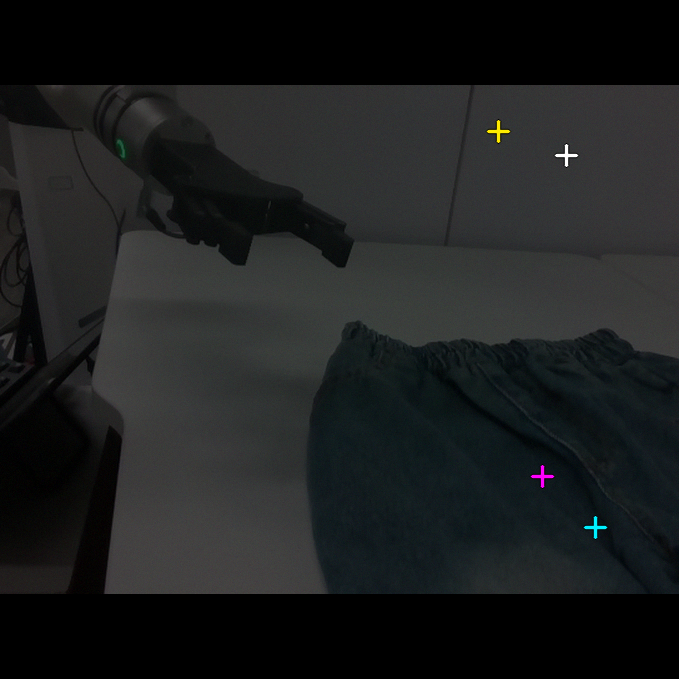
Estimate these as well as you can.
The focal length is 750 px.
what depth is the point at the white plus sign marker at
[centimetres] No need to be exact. 94 centimeters
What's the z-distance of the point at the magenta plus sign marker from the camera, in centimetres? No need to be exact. 48 centimeters
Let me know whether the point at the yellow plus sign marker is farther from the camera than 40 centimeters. yes
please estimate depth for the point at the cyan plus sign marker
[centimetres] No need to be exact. 43 centimeters
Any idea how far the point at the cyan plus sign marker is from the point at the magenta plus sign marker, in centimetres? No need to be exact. 5 centimeters
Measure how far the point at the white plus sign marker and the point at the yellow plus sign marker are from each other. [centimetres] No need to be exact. 10 centimeters
